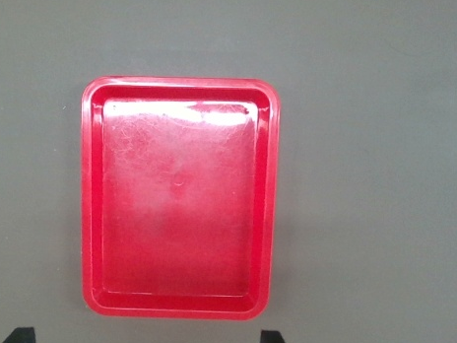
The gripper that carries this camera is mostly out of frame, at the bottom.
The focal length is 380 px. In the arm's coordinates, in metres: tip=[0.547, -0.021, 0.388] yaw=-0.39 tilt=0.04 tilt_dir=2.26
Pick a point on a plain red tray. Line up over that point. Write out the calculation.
Plain red tray: at (180, 209)
Spot straight below the gripper: (175, 214)
Gap right in the picture ≈ 0.008 m
Gap up in the picture ≈ 0.008 m
Picture right, in the arm's axes = (cos(yaw), sin(yaw)) = (cos(-0.39), sin(-0.39)) = (0.925, -0.380)
Picture up, in the arm's axes = (-sin(yaw), cos(yaw)) = (0.380, 0.925)
Move = gap right × picture right + gap up × picture up = 0.008 × (0.925, -0.380) + 0.008 × (0.380, 0.925) = (0.010, 0.004) m
Goal = tip + move = (0.547, -0.021) + (0.010, 0.004) = (0.557, -0.017) m
Distance to move = √(0.010² + 0.004²) = 0.011 m
Lined up before the move (within 0.02 m)? 0.011 < 0.02, so yes
